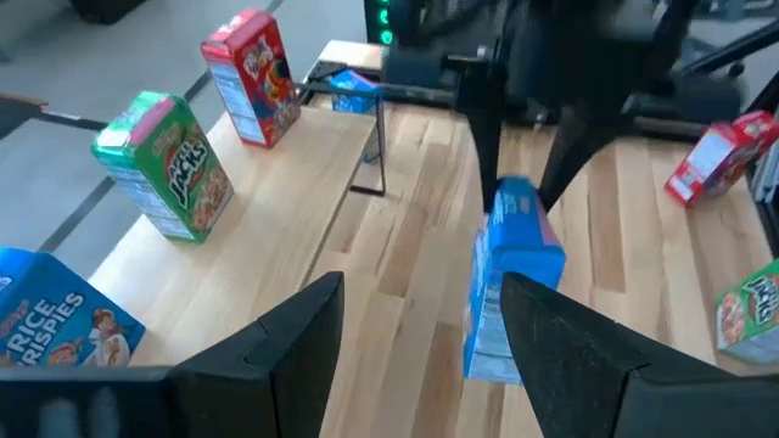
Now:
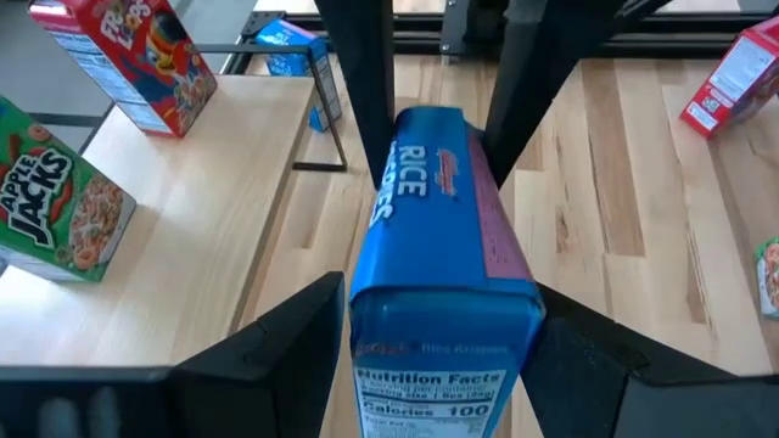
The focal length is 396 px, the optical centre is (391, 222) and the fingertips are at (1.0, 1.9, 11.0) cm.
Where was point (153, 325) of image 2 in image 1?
[242, 279]
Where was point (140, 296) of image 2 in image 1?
[232, 258]
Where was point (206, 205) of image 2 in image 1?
[286, 199]
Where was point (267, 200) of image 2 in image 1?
[334, 200]
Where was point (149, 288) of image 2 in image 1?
[239, 253]
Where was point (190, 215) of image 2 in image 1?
[273, 205]
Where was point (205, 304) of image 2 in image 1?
[281, 269]
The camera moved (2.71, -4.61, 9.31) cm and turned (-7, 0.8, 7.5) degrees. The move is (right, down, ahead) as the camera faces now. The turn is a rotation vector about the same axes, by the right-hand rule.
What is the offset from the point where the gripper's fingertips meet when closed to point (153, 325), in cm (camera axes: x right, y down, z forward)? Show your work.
Match in image 1: (242, 279)
Lens distortion: small
With the camera's turn undone = (242, 279) rotated by (7, -0.8, -7.5) degrees = (243, 250)
Shift in x = 243 - 153 = 90 px
Pixels from centre = 243 - 391 = -148 px
Depth = (focal length * move right - pixels from centre * move ahead) / shift = (396 * 2.71 - (-148) * 9.31) / 90 = (1073.16 - (-1377.88)) / 90 = 2451.04 / 90 = 27.2 cm
Right of the camera ≈ -16.6 cm
Down from the camera ≈ 7.2 cm
From the fingertips = (right, down, depth) - fingertips = (-16.6, 7.2, 27.2) - (1.0, 1.9, 11.0) = (-17.6, 5.3, 16.2) cm
Is that point where the fingertips would close? no
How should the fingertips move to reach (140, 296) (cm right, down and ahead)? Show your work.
Match in image 1: (232, 258)
Lens distortion: small
With the camera's turn undone = (232, 258) rotated by (7, -0.8, -7.5) degrees = (230, 230)
Shift in x = 230 - 140 = 90 px
Pixels from centre = 230 - 391 = -161 px
Depth = (focal length * move right - pixels from centre * move ahead) / shift = (396 * 2.71 - (-161) * 9.31) / 90 = (1073.16 - (-1498.91)) / 90 = 2572.07 / 90 = 28.6 cm
Right of the camera ≈ -18.4 cm
Down from the camera ≈ 5.4 cm
From the fingertips = (right, down, depth) - fingertips = (-18.4, 5.4, 28.6) - (1.0, 1.9, 11.0) = (-19.4, 3.5, 17.6) cm
Is that point where the fingertips would close? no
